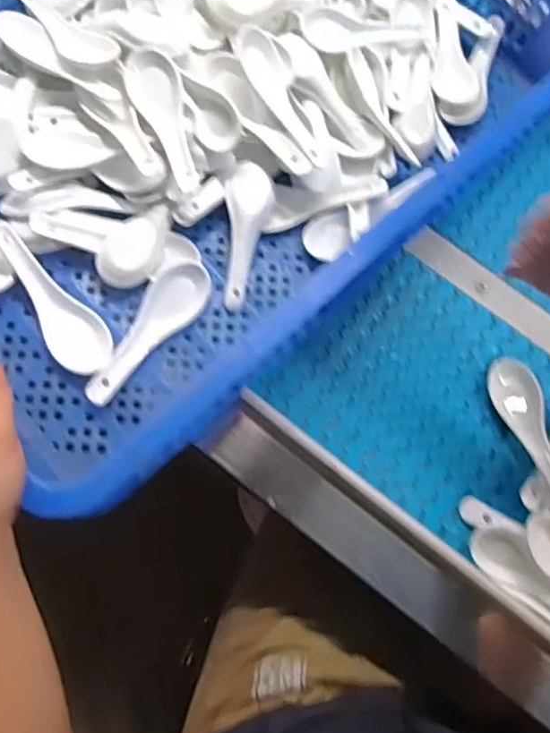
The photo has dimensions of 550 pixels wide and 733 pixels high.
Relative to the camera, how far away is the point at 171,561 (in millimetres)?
1355

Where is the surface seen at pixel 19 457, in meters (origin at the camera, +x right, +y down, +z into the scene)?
(-0.136, 0.047, 0.335)

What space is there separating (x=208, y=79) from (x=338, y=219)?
155 mm

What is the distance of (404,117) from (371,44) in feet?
0.246

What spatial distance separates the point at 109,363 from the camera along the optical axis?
0.448m

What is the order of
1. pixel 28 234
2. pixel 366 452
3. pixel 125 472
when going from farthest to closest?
pixel 366 452
pixel 28 234
pixel 125 472

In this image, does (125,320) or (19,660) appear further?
(125,320)

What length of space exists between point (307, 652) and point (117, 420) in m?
0.263

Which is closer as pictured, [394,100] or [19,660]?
[19,660]

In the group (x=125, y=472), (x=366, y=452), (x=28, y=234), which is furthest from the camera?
(x=366, y=452)

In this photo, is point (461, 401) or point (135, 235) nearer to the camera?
point (135, 235)

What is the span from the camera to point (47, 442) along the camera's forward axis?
44.4cm

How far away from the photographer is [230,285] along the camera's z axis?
0.486 metres

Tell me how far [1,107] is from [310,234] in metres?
0.261

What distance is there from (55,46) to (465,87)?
14.05 inches

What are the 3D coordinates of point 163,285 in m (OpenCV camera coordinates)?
(-0.084, -0.063, 0.466)

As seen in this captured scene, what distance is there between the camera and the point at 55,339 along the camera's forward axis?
0.446 meters

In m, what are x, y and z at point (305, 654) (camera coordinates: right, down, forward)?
(0.025, 0.239, 0.548)

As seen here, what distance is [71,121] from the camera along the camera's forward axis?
480 millimetres

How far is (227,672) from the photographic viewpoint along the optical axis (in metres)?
0.558

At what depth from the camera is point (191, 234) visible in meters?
0.506

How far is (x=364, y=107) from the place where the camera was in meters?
0.527

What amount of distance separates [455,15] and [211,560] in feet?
3.658
